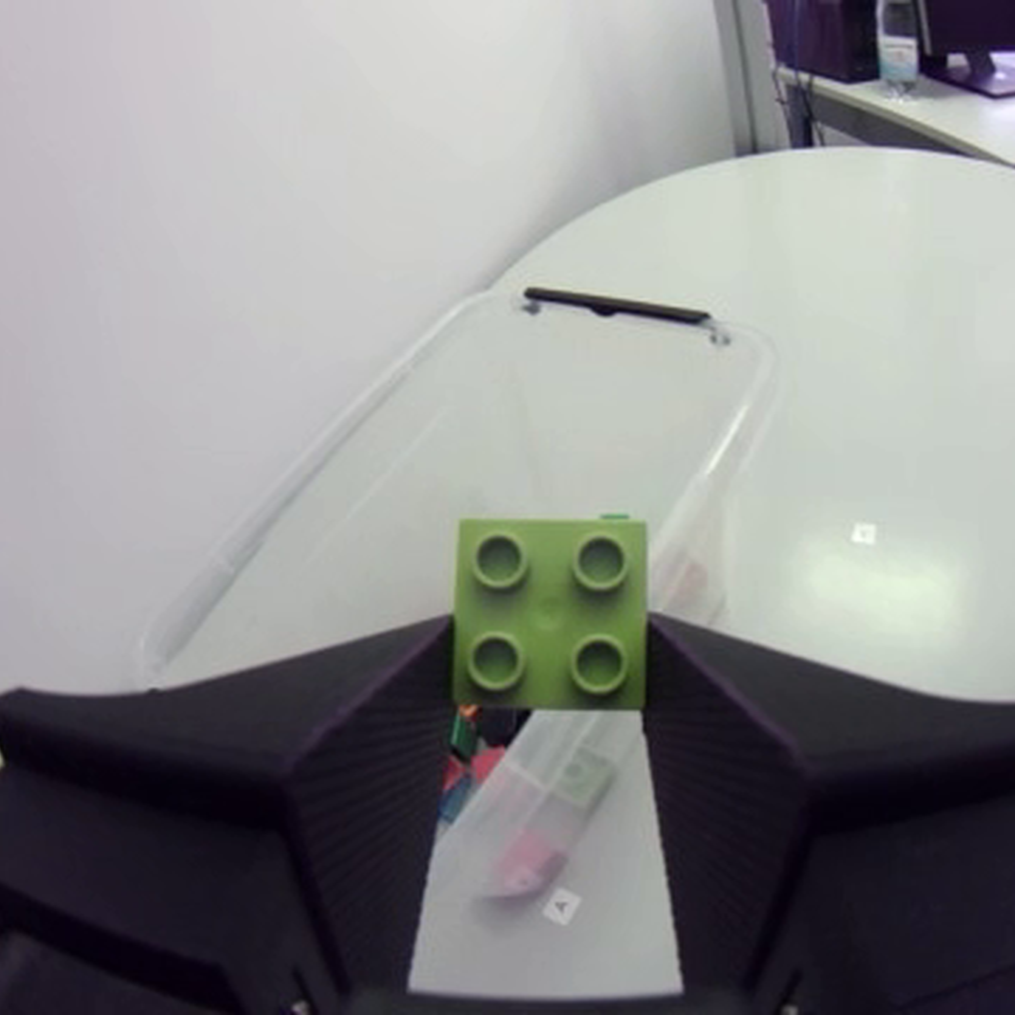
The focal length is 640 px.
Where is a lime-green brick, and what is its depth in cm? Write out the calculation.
Pixel: (551, 610)
Endpoints: (452, 611), (647, 611)
Size in the image = 647 − 452 = 195 px
Actual size ≈ 3.1 cm
Depth = focal length × actual size ÷ size in the image = 640 × 3.1 ÷ 195 = 10.2 cm
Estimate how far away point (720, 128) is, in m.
1.320
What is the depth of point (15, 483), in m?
0.334
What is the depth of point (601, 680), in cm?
9.7
